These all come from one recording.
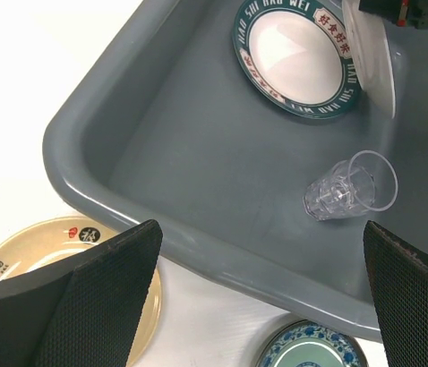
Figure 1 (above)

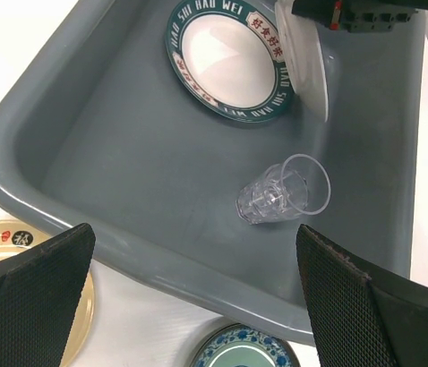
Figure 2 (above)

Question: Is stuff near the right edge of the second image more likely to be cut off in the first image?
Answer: yes

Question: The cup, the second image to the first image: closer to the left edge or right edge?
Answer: right edge

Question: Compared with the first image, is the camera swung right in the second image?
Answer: yes

